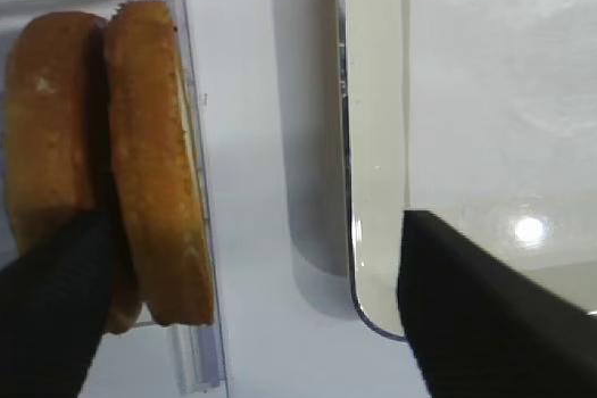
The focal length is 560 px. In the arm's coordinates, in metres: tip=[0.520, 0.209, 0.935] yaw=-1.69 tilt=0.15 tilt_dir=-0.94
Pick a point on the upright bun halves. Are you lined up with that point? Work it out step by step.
Upright bun halves: pixel (157, 166)
Going straight down, the gripper lands at: (222, 116)
Offset right in the picture ≈ -0.022 m
Offset up in the picture ≈ 0.015 m (measured parallel to the ground, though from here the point appears below the landing spot)
Picture right, in the arm's axes = (cos(yaw), sin(yaw)) = (cos(-1.69), sin(-1.69)) = (-0.119, -0.993)
Picture up, in the arm's axes = (-sin(yaw), cos(yaw)) = (0.993, -0.119)
Move = offset right × picture right + offset up × picture up = -0.022 × (-0.119, -0.993) + 0.015 × (0.993, -0.119) = (0.018, 0.020) m
Goal = tip + move = (0.520, 0.209) + (0.018, 0.020) = (0.538, 0.229) m
Distance to move = √(0.018² + 0.020²) = 0.027 m
Lined up (within 0.02 m)? 0.027 ≥ 0.02, so no
